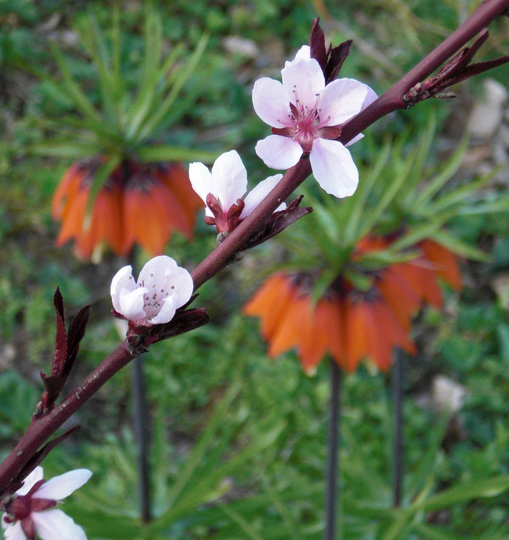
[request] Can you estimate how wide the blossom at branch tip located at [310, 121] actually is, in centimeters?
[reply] 4 centimeters
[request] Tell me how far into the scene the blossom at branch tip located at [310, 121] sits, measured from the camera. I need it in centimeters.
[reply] 23 centimeters
